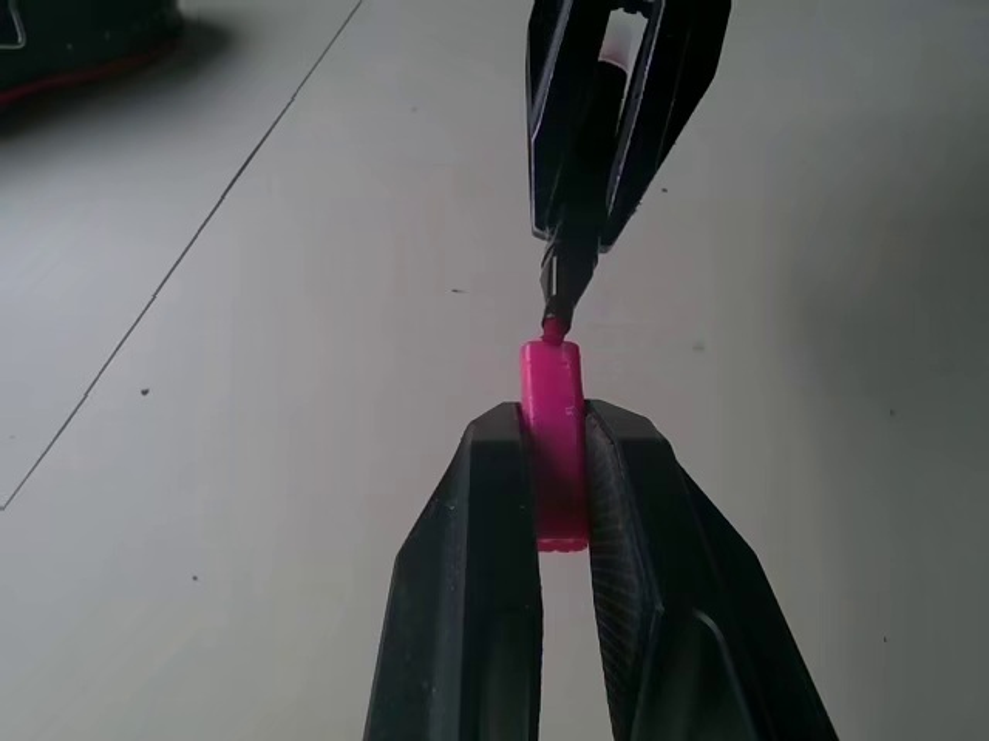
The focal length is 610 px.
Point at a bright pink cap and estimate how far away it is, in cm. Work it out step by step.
Position in the image: (550, 363)
Edge pixels: (549, 339), (560, 550)
Apparent span = √((560 - 549)² + (550 - 339)²) = 211 px
Real span ≈ 3.4 cm
Distance = focal length · real span / apparent span = 610 · 3.4 / 211 = 9.8 cm
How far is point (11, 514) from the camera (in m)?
0.182
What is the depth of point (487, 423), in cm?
8.5
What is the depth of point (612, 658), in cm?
7.2
